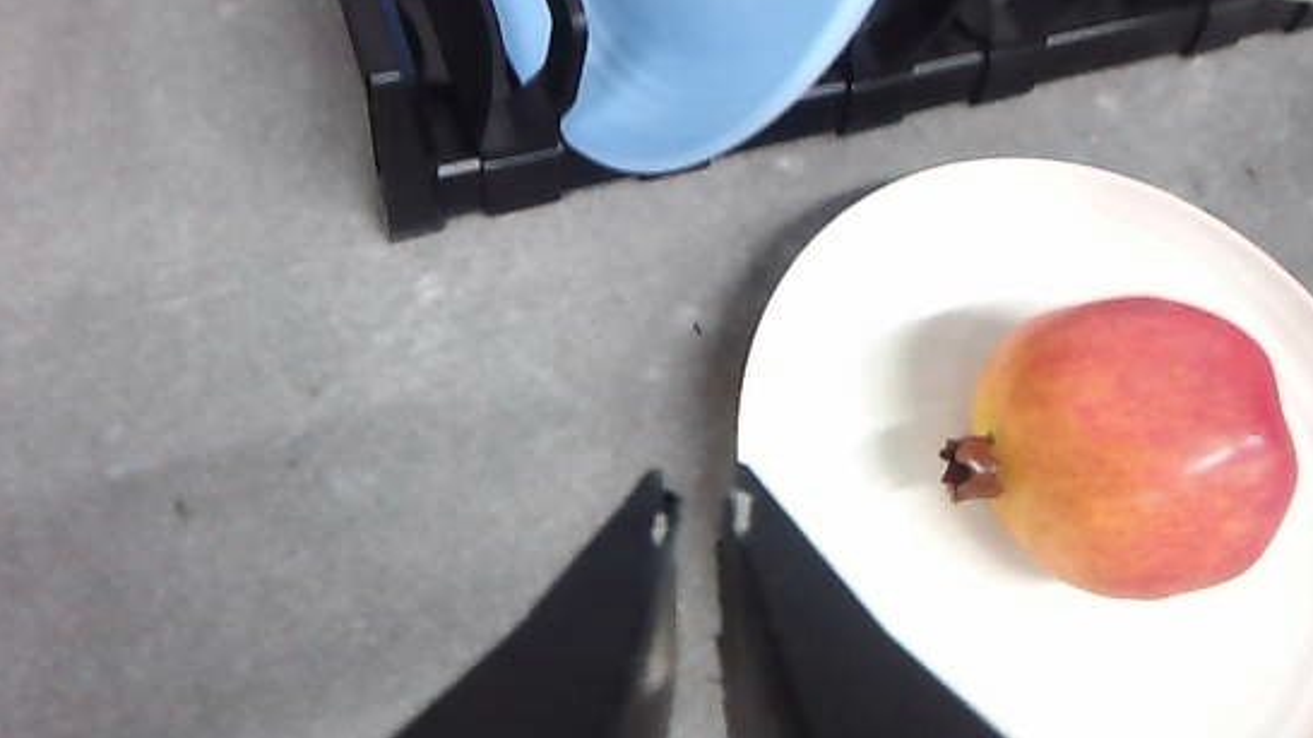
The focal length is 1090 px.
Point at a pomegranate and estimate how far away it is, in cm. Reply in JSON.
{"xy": [1138, 443], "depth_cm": 26.2}
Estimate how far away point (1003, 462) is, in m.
0.288
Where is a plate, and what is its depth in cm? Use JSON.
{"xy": [910, 313], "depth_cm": 34.2}
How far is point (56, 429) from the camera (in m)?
0.284
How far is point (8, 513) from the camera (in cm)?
27.3
